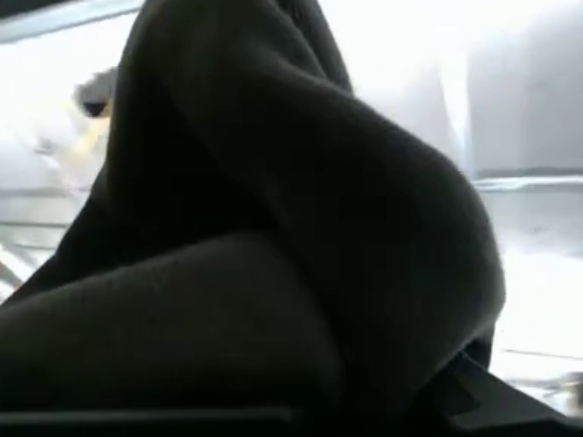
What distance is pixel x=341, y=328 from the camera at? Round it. About 7 centimetres.
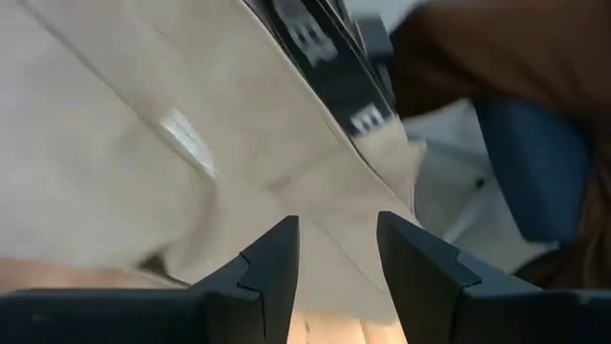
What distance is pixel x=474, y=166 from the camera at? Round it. About 97 centimetres.
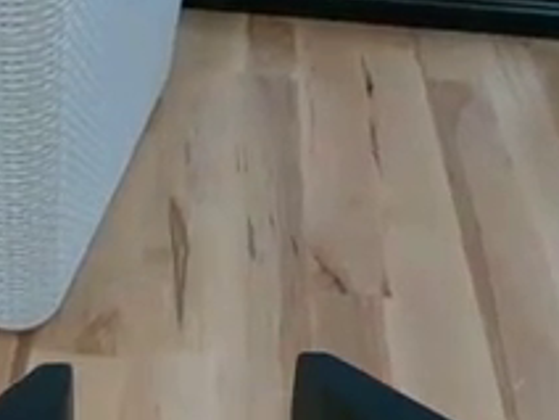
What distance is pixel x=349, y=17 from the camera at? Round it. About 69 centimetres.
